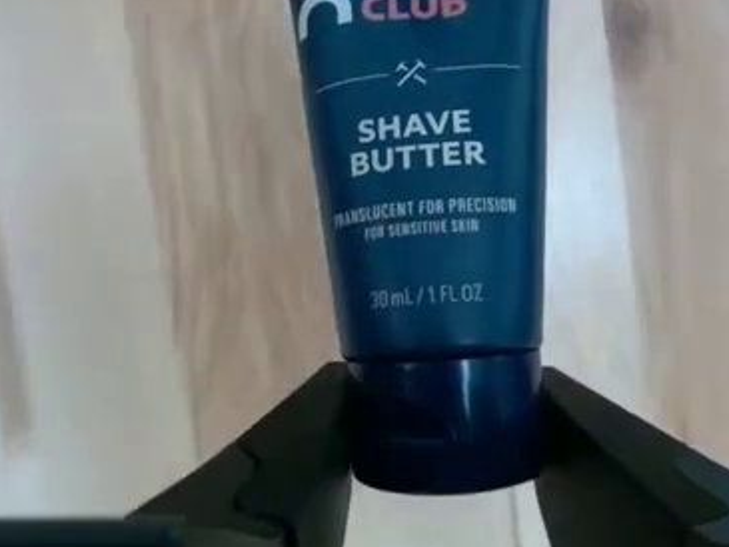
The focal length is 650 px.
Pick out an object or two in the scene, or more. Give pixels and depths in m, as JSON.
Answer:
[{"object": "dark blue tube", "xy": [424, 140], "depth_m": 0.081}]

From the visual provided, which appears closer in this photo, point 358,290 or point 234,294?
point 358,290

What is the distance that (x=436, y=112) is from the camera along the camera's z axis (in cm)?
8.1

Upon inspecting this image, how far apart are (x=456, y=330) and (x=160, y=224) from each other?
12.9 cm

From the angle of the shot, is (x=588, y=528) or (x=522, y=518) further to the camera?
(x=522, y=518)

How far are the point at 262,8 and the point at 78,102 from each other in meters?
0.059

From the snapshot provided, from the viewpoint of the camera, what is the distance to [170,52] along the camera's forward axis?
0.186 metres

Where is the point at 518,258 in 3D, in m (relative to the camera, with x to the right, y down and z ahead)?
(0.020, -0.002, 0.084)

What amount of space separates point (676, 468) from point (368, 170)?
50mm

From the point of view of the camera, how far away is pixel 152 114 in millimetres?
187

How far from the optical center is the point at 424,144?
0.081 m

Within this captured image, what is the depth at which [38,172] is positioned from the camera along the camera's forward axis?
18.7 cm

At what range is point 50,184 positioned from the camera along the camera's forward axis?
18.7cm

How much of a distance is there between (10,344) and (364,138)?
0.151 meters

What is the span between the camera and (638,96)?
0.190m

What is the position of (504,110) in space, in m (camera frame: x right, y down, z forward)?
(0.018, -0.021, 0.082)

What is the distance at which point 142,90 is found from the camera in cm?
18.6
